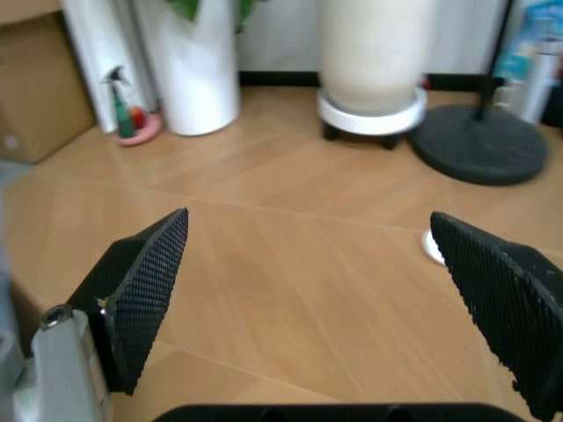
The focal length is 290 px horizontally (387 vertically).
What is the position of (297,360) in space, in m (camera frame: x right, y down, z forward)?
(0.037, 0.220, 0.559)

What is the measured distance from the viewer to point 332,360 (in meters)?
0.551

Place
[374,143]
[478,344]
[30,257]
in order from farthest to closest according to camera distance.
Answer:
[374,143] → [30,257] → [478,344]

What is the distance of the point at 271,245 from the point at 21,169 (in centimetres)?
116.1

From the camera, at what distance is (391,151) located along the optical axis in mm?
1026

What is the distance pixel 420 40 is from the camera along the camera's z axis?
2.899ft

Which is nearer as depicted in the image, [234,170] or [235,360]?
[235,360]

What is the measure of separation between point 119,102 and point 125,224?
532 millimetres

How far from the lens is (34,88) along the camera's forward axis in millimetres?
1152

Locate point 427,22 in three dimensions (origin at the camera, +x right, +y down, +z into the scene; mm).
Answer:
(458, -440, 868)

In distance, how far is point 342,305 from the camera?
629mm

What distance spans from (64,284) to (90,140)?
2.518 ft

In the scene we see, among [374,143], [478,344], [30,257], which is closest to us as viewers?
[478,344]

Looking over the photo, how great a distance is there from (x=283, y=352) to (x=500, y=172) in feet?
2.496

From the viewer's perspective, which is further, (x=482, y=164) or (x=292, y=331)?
(x=482, y=164)

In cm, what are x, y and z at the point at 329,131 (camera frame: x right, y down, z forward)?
(19.7, -23.8, 111.4)

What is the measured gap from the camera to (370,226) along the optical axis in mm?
785

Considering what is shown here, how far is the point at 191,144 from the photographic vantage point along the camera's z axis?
1.195m

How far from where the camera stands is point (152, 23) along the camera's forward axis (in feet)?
3.463

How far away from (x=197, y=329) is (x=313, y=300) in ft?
0.864

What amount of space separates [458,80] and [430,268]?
0.965m

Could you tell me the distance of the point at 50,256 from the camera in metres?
0.815

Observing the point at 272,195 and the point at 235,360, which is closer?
the point at 235,360
